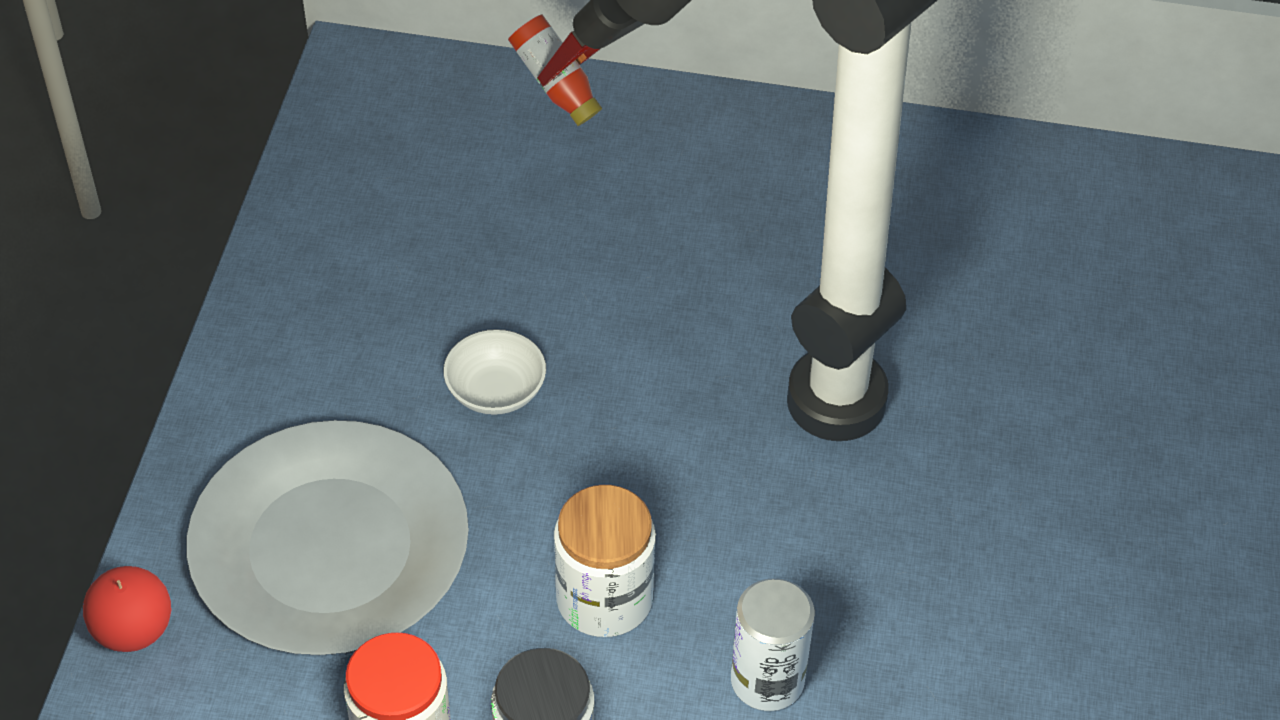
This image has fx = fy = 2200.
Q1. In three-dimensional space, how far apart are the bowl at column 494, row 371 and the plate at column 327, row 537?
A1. 25 centimetres

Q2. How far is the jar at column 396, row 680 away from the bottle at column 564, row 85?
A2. 62 centimetres

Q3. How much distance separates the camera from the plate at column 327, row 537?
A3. 205 centimetres

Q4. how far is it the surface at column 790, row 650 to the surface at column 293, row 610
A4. 46 centimetres

